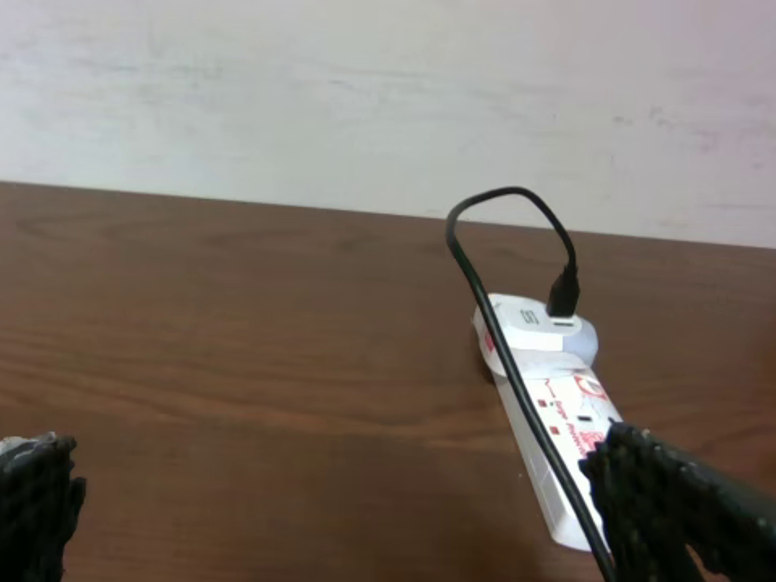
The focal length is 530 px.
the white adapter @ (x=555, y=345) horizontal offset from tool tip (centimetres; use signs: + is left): -15.9
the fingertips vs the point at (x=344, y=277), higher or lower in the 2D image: lower
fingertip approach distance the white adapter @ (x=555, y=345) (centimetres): 24.0
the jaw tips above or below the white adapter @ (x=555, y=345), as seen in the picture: below
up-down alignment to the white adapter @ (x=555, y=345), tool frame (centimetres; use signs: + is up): -11.3
